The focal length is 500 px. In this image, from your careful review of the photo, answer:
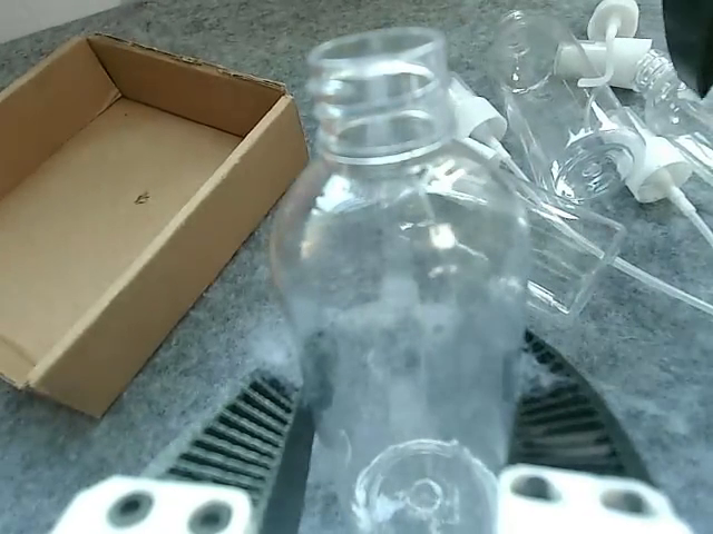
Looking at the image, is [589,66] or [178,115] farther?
[178,115]

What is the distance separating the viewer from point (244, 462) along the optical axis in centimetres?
9.1

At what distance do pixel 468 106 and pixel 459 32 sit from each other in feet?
0.313

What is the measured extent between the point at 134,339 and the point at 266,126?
0.104m

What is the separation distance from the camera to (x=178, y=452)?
9.0 cm

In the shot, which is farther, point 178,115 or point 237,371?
point 178,115

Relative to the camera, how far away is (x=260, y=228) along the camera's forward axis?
0.790 ft

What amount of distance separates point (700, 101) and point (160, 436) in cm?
28.6

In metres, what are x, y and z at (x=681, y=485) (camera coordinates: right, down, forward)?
(0.103, 0.070, 0.159)

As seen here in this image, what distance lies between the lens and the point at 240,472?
89mm

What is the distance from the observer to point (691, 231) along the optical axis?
0.207 m

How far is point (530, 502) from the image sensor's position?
7.2cm

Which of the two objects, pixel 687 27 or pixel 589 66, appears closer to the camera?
pixel 687 27

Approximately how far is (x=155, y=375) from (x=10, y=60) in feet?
1.005

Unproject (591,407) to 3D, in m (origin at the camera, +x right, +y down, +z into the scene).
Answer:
(0.044, 0.026, 0.094)

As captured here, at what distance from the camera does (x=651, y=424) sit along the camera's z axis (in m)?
0.170

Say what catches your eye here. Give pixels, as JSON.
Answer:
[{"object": "clear plastic bottle", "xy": [401, 268]}]

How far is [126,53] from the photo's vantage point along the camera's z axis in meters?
0.281
